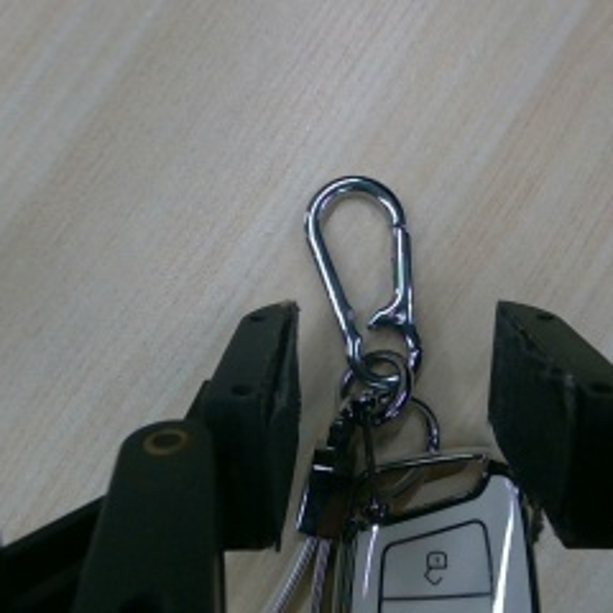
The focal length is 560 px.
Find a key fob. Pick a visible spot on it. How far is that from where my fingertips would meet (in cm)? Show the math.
Where the fingertips would meet: pixel (399, 343), depth ≈ 11.4 cm
Key fob: pixel (438, 555), depth ≈ 10.3 cm
Ahead = object depth − fingertip depth = 10.3 − 11.4 = -1.1 cm
Right of the fingertips ≈ 0.6 cm
Down from the fingertips ≈ 3.9 cm
Distance = √(ahead² + right² + down²) = √((-1.1)² + 0.6² + 3.9²) = 4.1 cm
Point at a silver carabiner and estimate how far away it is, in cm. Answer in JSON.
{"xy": [392, 315], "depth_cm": 11.8}
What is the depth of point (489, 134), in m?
0.126
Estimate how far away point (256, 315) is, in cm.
9.4
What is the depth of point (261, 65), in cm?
12.6
